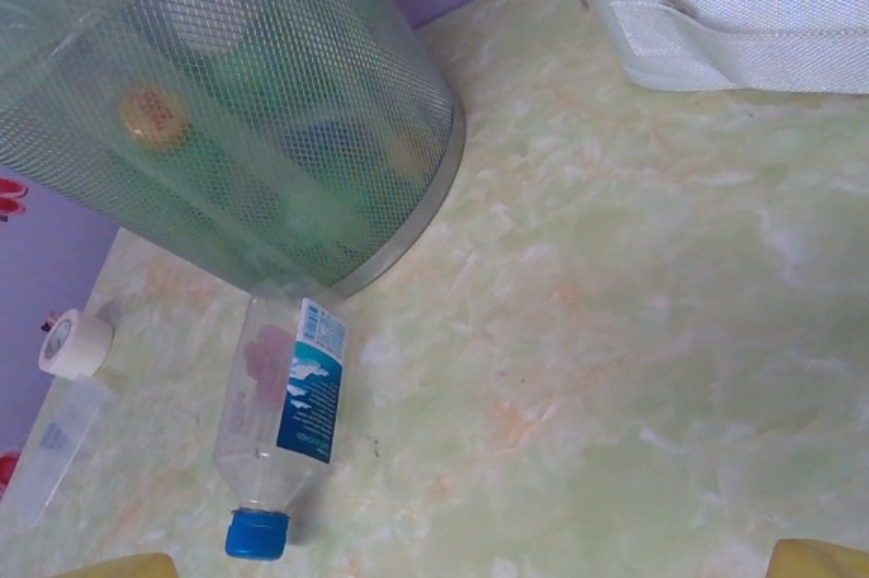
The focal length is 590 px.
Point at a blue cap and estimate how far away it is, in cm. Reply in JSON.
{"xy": [256, 533], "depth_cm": 30.3}
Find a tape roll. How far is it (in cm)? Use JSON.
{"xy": [76, 346], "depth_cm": 56.1}
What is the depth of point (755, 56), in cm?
24.2
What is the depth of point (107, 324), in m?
0.603
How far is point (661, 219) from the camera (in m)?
0.287
